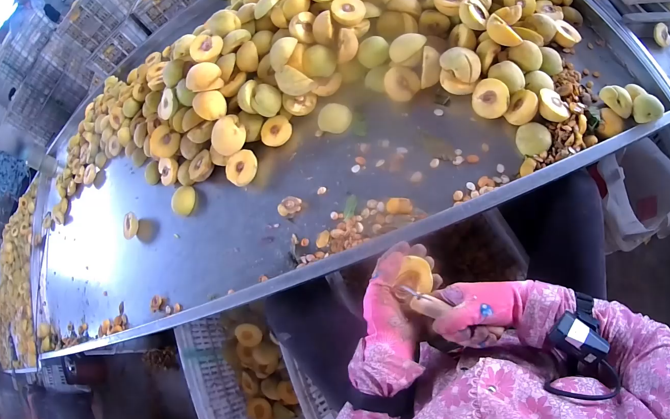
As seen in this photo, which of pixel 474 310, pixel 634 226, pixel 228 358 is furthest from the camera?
pixel 228 358

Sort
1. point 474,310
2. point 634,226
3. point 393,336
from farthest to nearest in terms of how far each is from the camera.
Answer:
point 634,226 > point 393,336 > point 474,310

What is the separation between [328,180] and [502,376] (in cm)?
40.3

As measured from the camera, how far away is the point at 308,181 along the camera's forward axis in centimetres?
55.6

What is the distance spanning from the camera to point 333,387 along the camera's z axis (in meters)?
0.446

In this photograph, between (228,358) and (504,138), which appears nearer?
(504,138)

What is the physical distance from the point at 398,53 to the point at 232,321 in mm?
846

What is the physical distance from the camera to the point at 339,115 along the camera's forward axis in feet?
1.837

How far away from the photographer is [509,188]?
381 millimetres

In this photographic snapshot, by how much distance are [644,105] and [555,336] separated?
45.3cm

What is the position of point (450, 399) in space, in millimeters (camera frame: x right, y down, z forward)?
(106, 191, 254)

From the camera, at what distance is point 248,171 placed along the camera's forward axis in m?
0.574

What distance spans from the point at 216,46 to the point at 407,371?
2.088 feet

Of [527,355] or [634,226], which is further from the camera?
[634,226]

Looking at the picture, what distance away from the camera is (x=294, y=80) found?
20.55 inches

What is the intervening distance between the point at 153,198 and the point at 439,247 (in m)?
0.711

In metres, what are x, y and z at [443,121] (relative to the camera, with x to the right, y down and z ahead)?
(0.182, -0.152, 0.497)

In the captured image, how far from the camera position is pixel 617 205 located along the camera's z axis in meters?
0.429

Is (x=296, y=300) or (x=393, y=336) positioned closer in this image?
(x=393, y=336)

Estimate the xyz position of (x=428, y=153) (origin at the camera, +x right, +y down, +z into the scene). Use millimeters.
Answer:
(151, -92, 488)

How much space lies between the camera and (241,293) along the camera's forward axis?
47.9 cm

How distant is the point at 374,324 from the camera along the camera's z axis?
337mm

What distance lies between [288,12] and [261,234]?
42.7cm
